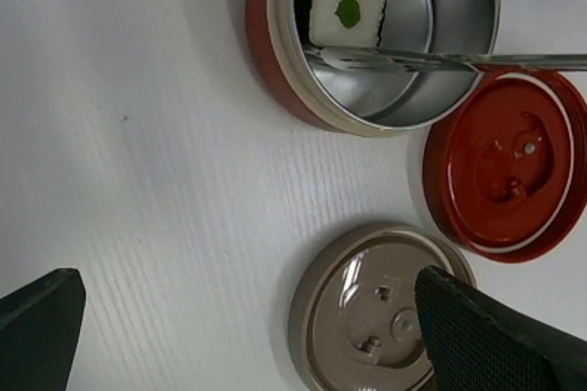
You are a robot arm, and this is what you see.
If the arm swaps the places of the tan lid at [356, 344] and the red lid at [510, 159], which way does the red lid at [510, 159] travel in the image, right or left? left
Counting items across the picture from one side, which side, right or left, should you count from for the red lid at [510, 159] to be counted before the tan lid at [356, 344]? right
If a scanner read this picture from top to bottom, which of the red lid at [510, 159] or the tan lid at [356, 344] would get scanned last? the tan lid
